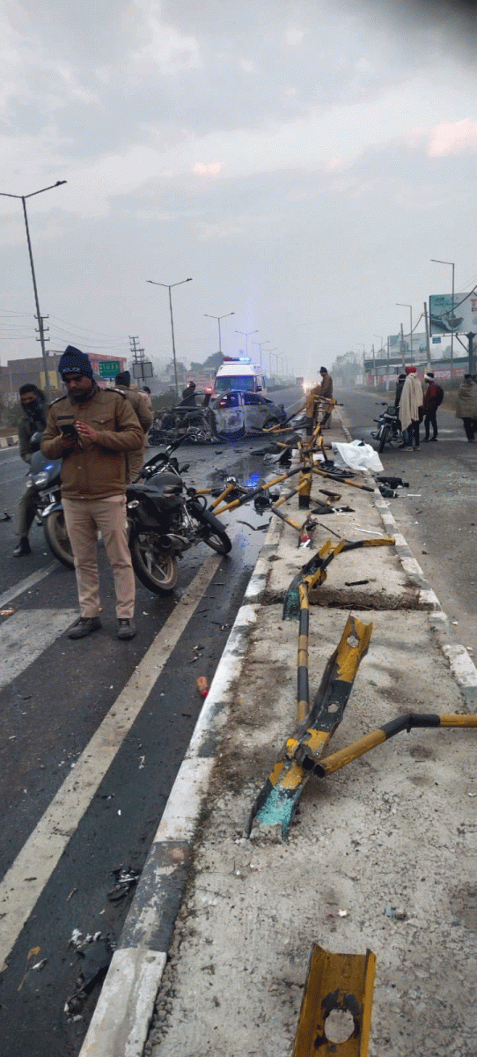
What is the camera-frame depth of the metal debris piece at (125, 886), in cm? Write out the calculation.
Edge pixels: (128, 866), (115, 903)
Physical span across the view ≈ 14.5 cm
Span in pixels = √((128 − 115)² + (903 − 866)²) = 39 px
Focal length ≈ 660 px
Distance from the camera = focal length × physical span ÷ span in pixels = 660 × 14.5 ÷ 39 = 245.4 cm
